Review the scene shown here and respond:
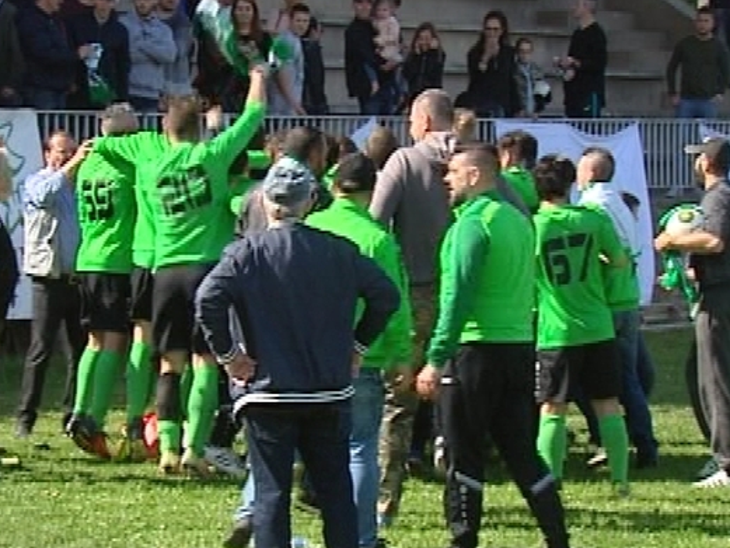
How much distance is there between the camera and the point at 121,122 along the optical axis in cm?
1440

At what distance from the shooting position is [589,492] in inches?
553

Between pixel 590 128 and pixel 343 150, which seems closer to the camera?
pixel 343 150

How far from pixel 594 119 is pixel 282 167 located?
15306 millimetres

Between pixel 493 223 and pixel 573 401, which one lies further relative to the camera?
pixel 573 401

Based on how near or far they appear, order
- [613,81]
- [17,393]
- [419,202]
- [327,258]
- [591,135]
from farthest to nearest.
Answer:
[613,81]
[591,135]
[17,393]
[419,202]
[327,258]

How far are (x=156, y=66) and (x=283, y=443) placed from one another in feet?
41.0

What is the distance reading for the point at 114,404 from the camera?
57.4 ft

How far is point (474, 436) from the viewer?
35.7 feet

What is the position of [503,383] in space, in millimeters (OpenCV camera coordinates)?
(628, 495, 10942)

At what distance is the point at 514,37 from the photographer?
95.0 ft

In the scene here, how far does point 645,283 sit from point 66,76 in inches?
247

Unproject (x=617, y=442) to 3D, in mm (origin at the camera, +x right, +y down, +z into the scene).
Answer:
(1407, 938, 13469)

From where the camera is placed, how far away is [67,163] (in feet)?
52.5

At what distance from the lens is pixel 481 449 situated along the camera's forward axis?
10.9m

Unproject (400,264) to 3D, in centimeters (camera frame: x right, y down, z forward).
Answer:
(16, -5, 1136)

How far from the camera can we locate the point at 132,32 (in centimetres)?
2183

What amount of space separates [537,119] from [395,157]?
11.7 meters

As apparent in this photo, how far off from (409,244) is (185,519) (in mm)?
1946

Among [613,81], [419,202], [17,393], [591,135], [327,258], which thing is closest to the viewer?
[327,258]

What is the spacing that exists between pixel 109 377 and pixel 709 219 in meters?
3.73

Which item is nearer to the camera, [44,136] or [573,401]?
[573,401]

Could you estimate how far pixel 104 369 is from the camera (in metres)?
14.7
